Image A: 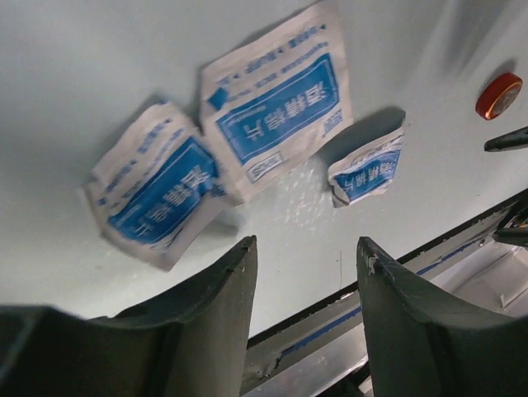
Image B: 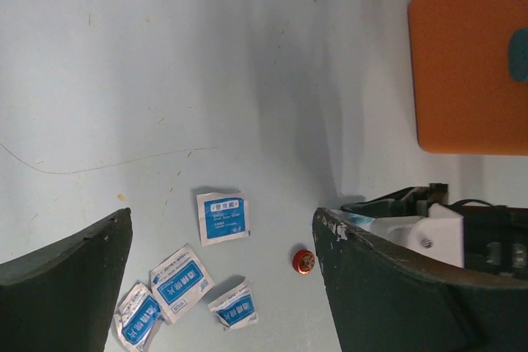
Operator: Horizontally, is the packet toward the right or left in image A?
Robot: Left
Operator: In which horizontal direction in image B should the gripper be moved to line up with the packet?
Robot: Left
